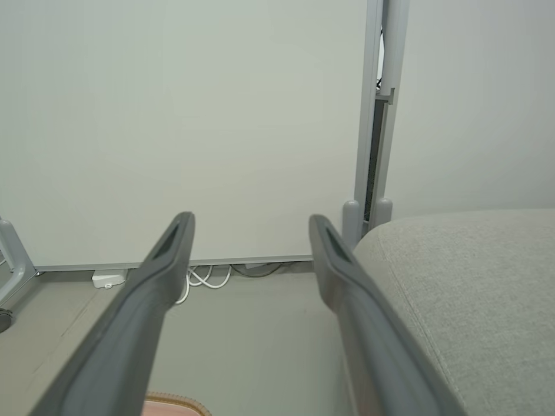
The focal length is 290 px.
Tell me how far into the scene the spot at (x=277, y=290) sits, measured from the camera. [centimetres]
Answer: roughly 81.6 cm
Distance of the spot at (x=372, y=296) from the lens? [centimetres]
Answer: roughly 7.3 cm
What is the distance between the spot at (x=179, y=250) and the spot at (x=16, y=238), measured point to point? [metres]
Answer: roughly 1.003 m
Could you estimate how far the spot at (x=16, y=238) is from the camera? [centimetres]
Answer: roughly 76.6 cm
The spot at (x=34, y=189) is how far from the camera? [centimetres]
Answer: roughly 70.0 cm
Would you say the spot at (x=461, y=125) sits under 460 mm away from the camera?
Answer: no
